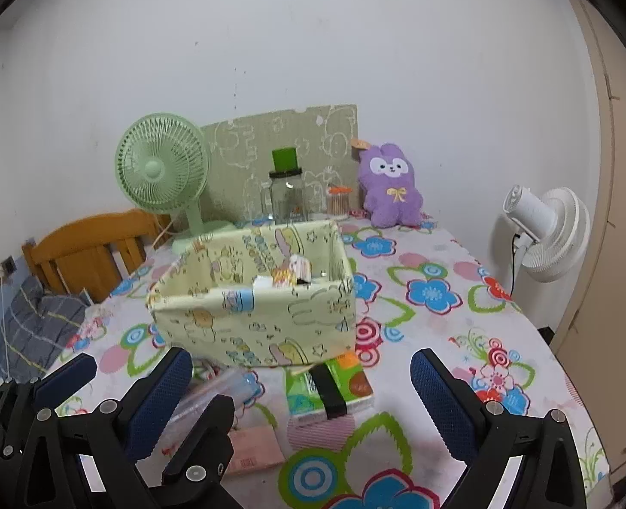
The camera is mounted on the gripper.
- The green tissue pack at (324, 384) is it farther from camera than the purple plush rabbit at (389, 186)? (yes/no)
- no
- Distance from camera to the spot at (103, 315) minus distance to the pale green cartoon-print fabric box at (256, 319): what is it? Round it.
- 13cm
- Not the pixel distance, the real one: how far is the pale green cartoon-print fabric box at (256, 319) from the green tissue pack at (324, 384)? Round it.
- 8cm
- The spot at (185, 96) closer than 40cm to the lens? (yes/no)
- no
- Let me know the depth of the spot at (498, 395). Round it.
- 18cm
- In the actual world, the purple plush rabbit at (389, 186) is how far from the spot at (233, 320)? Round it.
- 45cm
